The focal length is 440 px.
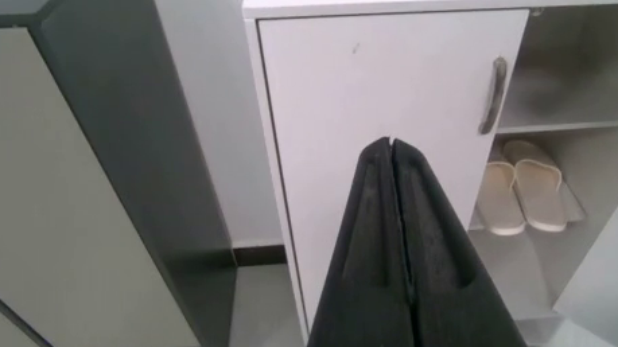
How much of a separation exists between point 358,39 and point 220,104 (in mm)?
392

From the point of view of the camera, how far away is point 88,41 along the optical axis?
431 mm

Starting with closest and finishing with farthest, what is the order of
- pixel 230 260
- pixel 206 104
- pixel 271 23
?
1. pixel 271 23
2. pixel 206 104
3. pixel 230 260

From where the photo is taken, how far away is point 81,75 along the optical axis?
0.416m

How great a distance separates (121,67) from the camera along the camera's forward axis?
49.6cm

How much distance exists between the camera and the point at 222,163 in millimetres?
800

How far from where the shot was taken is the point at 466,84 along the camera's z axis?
0.396m

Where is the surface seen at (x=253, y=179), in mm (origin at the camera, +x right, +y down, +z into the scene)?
(-99, 11, 826)

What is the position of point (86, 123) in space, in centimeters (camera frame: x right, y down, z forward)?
(-20.2, -4.6, 42.6)

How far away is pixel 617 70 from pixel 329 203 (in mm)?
423

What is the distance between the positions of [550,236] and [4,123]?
30.79 inches

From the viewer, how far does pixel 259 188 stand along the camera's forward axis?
0.843 metres

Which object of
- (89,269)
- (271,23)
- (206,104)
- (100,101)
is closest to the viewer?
(271,23)

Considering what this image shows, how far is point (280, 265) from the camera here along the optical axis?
39.08 inches

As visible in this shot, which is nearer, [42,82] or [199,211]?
[42,82]

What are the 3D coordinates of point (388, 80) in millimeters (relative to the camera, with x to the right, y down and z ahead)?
(73, -85, 392)

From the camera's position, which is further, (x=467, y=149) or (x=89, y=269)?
(x=89, y=269)

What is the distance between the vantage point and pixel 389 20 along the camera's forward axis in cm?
35.5

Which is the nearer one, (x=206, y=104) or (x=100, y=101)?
(x=100, y=101)

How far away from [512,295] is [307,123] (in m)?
0.550

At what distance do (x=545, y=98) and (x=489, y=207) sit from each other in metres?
0.183

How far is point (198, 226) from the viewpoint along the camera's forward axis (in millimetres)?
735

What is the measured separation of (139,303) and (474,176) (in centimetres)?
48.6
